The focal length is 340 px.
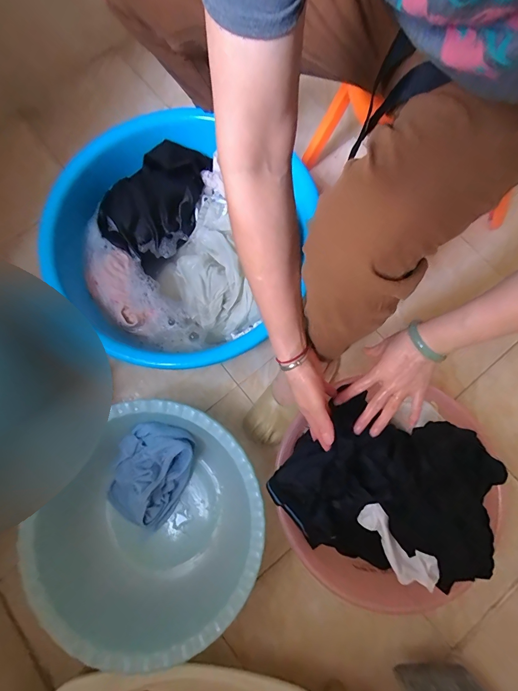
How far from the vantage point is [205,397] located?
0.70 metres

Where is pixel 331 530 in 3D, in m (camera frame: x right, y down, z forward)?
(0.110, 0.280, 0.516)

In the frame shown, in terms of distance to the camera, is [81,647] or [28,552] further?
[28,552]

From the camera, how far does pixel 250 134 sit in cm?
27.9

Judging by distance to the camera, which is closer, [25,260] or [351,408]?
[351,408]

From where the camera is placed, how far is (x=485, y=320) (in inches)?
15.38

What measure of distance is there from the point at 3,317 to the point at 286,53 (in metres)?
0.68

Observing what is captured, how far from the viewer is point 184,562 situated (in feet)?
1.96

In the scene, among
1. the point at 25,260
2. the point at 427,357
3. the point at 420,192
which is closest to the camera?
the point at 420,192

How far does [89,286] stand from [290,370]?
49.2 cm

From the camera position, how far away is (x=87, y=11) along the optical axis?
827 mm

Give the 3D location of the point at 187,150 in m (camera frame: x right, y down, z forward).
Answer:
(-0.145, -0.395, 0.692)

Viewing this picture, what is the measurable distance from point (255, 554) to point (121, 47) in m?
1.24

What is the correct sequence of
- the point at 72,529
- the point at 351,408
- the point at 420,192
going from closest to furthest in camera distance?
the point at 420,192 → the point at 351,408 → the point at 72,529

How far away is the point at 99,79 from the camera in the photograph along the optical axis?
0.90 meters

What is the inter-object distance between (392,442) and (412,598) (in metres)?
0.24

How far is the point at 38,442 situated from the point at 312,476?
1.897 ft

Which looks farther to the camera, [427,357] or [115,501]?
[115,501]

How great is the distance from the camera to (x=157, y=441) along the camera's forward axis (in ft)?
1.93

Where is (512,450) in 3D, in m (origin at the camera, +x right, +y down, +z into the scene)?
(0.509, 0.211, 0.683)

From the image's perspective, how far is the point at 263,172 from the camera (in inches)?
12.22

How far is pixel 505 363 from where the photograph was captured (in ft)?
2.32

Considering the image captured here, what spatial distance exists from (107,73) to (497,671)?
149.4 cm
